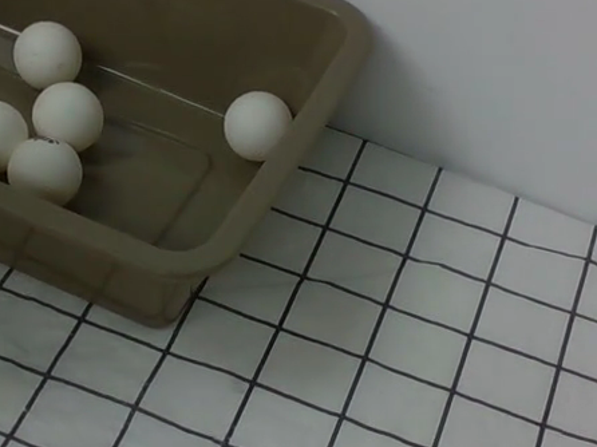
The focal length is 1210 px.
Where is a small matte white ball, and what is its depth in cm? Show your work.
Pixel: (47, 47)
Edges: (15, 62), (79, 45)
Apparent size = sqrt((79 - 15)^2 + (62 - 45)^2) = 66 px
Actual size: about 3.9 cm
Depth = focal length * actual size / apparent size = 1210 * 3.9 / 66 = 71.5 cm
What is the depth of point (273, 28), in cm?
68.5
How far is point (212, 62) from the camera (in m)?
0.72
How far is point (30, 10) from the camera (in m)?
0.75
